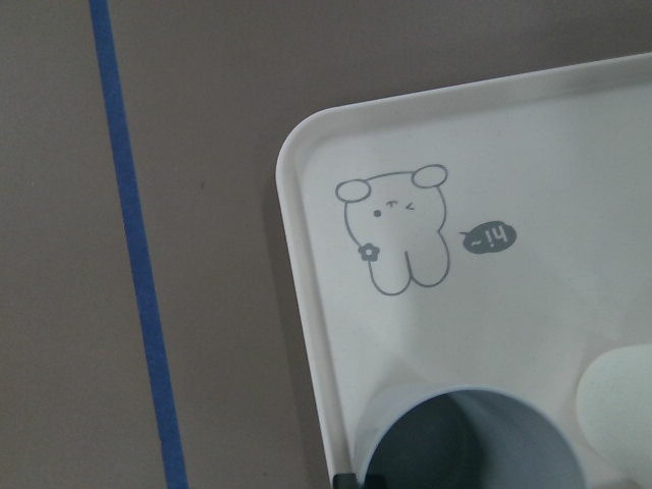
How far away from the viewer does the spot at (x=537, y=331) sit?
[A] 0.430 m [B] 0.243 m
B
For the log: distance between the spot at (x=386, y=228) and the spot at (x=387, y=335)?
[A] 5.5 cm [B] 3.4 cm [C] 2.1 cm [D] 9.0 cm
A
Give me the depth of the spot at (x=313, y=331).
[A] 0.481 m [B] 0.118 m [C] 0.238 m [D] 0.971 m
C
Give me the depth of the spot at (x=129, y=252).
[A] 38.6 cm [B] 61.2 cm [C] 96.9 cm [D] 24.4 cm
D
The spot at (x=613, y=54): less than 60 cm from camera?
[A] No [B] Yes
B
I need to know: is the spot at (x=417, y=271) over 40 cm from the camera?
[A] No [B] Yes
A
